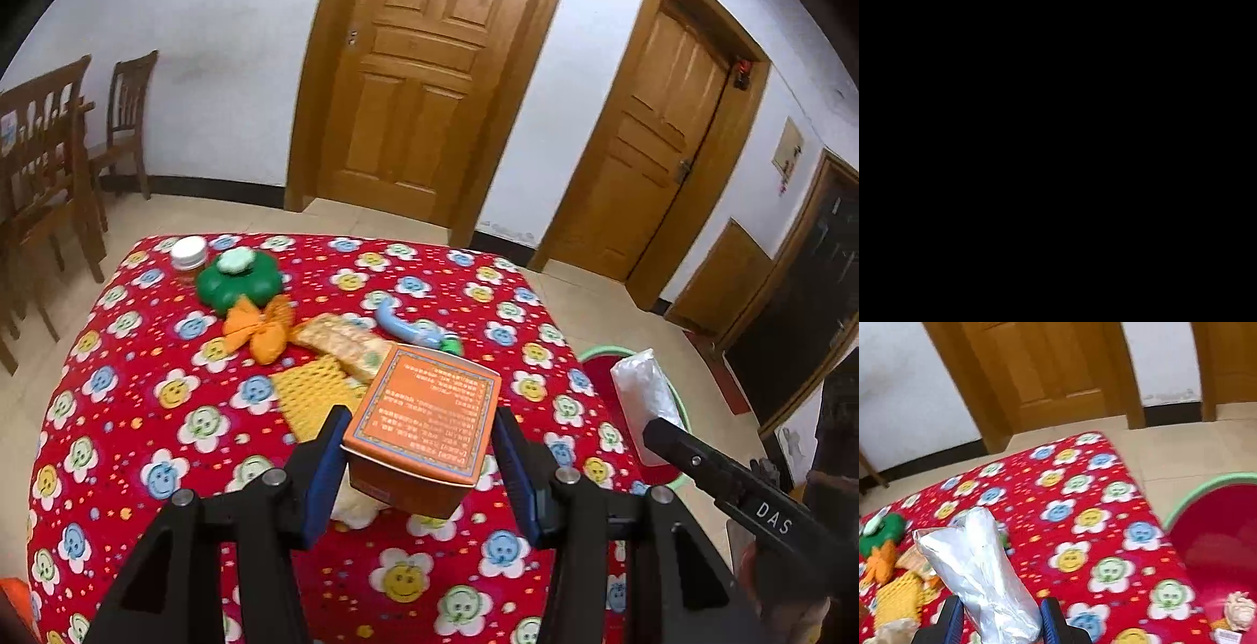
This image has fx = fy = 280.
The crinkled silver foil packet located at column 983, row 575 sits 10.8 centimeters from the camera.
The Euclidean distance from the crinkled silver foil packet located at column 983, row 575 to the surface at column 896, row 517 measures 36.1 centimeters.
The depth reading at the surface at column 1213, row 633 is 16.8 centimeters.
